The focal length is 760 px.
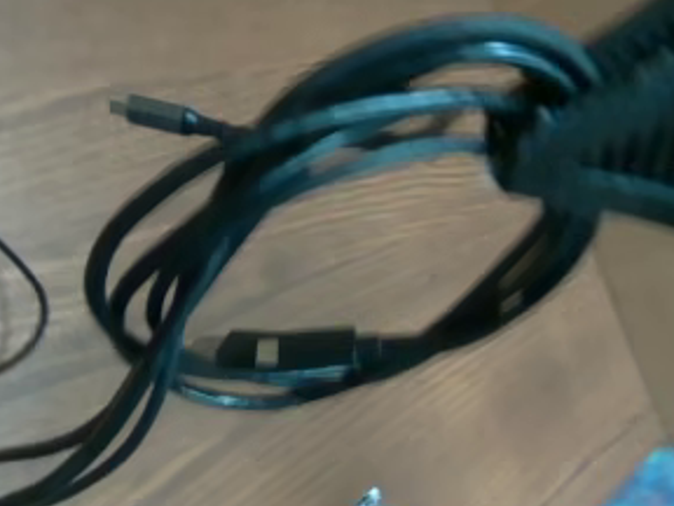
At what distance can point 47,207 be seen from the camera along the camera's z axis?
516 mm

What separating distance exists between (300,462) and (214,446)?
8.3 cm

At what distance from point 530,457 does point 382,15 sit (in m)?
0.50

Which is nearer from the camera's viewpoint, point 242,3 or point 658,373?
point 242,3

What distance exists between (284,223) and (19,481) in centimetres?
31.0

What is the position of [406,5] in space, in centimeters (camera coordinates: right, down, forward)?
(7.7, -28.2, 89.4)

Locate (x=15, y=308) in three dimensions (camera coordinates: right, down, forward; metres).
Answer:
(-0.211, 0.036, 0.479)

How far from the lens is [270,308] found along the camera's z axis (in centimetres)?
62.6

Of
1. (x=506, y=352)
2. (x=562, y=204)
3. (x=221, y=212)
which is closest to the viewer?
(x=221, y=212)

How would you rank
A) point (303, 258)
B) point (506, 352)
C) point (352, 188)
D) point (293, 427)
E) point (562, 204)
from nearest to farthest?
point (562, 204)
point (293, 427)
point (303, 258)
point (352, 188)
point (506, 352)

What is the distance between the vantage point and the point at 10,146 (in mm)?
509

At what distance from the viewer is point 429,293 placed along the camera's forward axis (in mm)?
770

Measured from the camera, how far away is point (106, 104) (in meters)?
0.57

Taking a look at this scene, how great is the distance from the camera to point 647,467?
1062mm

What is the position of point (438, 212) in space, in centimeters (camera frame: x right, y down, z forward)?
(10.5, -4.2, 82.1)

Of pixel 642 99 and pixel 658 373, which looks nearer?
pixel 642 99

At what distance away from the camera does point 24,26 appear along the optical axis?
1.788 feet

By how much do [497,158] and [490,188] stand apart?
29.64 inches

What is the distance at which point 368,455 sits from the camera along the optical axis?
2.144ft

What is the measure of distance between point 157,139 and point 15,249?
156 mm

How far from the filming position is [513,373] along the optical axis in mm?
828

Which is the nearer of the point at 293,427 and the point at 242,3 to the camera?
the point at 293,427

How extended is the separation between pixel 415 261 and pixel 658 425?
18.35 inches
